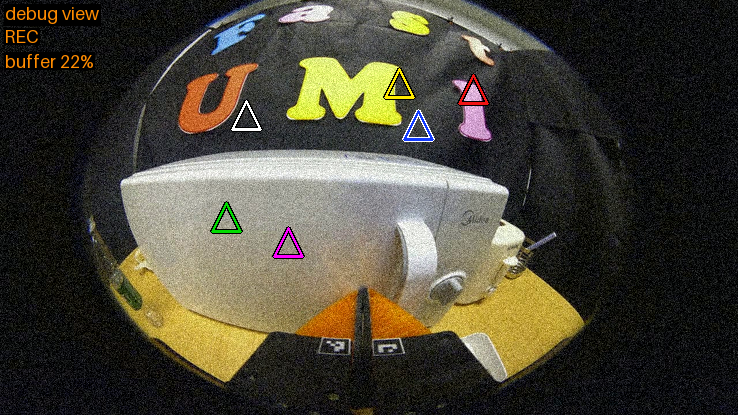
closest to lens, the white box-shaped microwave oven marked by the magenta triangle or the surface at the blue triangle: the white box-shaped microwave oven marked by the magenta triangle
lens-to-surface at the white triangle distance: 38.5cm
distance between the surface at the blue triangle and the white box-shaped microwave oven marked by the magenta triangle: 56.4cm
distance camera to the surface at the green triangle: 9.0cm
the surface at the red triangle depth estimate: 47.6cm
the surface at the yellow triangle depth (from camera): 45.7cm
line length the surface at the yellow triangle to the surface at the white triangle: 49.1cm
